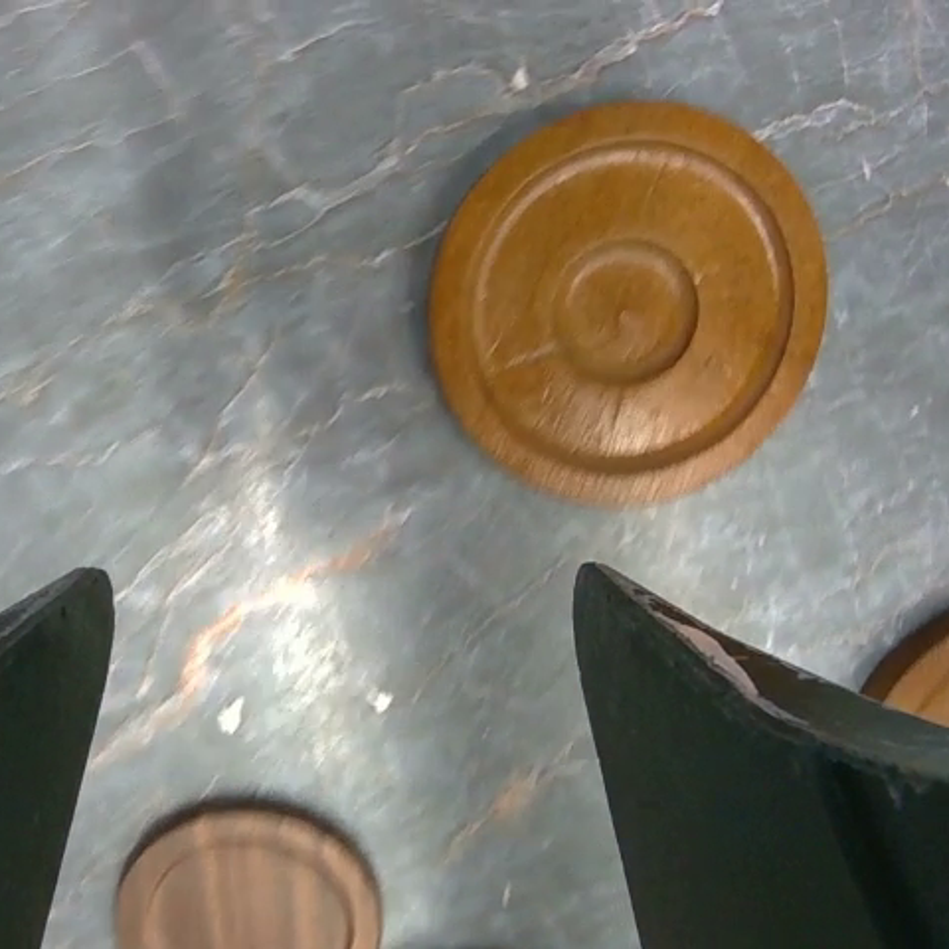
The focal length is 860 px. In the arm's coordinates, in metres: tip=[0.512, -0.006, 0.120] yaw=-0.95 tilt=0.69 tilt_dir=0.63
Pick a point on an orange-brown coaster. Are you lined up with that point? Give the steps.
Orange-brown coaster: pixel (629, 265)
Where the gripper would land if lowered vertically: (344, 469)
Error right in the image ~ 0.078 m
Error up in the image ~ 0.058 m
Image right, in the arm's axes = (cos(yaw), sin(yaw)) = (cos(-0.95), sin(-0.95)) = (0.582, -0.813)
Image up, in the arm's axes = (-sin(yaw), cos(yaw)) = (0.813, 0.582)
Move = error right * image right + error up * image up = 0.078 * (0.582, -0.813) + 0.058 * (0.813, 0.582) = (0.093, -0.030) m
Target = tip + move = (0.512, -0.006) + (0.093, -0.030) = (0.605, -0.036) m
Distance to move = sqrt(0.093**2 + (-0.030)**2) = 0.098 m
Lined up (within 0.02 m)? 0.098 >= 0.02, so no
